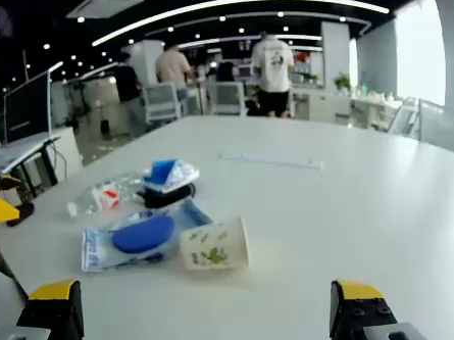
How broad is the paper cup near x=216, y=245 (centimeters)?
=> 5.6
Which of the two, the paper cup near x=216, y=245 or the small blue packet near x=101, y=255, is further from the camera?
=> small blue packet
